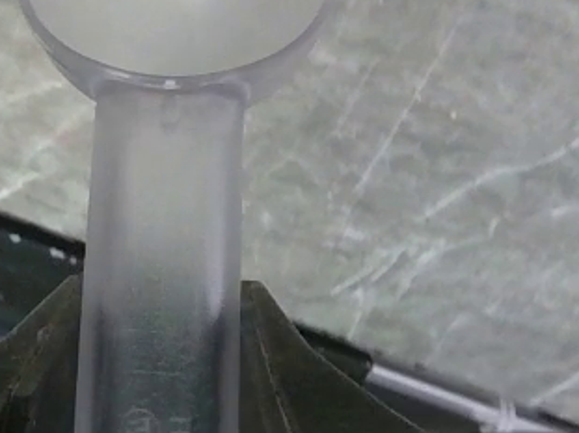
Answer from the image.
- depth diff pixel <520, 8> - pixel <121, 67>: 19.7 centimeters
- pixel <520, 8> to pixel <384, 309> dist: 16.0 centimeters
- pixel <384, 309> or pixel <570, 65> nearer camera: Pixel <570, 65>
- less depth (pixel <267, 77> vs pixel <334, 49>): Pixel <267, 77>
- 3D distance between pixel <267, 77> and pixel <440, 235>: 26.1 centimeters
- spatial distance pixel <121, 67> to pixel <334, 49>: 20.8 centimeters
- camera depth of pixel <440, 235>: 38.5 centimeters
